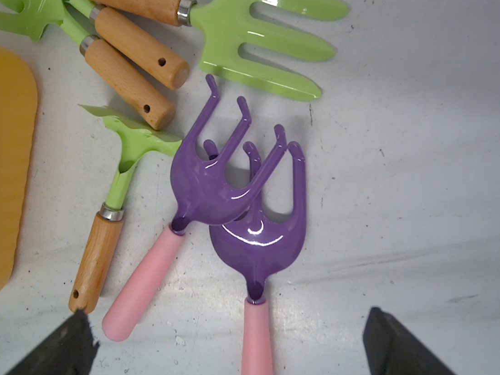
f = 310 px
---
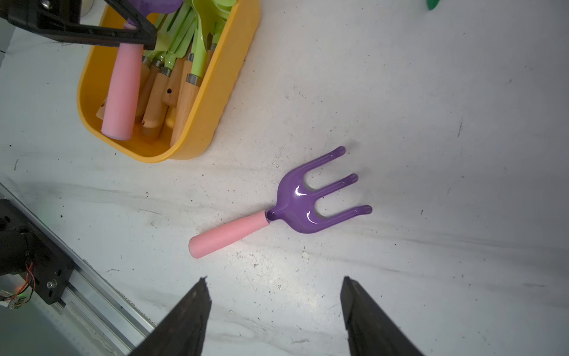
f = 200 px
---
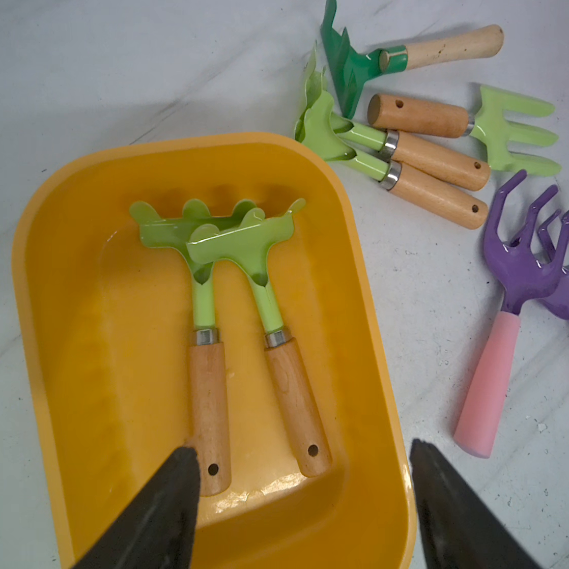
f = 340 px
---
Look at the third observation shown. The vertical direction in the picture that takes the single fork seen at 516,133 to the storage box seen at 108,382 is down.
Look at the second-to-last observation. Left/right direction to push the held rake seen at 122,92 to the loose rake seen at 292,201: right.
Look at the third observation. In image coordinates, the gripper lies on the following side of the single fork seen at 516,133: left.
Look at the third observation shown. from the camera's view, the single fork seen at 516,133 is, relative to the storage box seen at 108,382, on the right.
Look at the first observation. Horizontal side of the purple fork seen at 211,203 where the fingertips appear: right
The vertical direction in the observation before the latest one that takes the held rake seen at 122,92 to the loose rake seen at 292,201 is down.
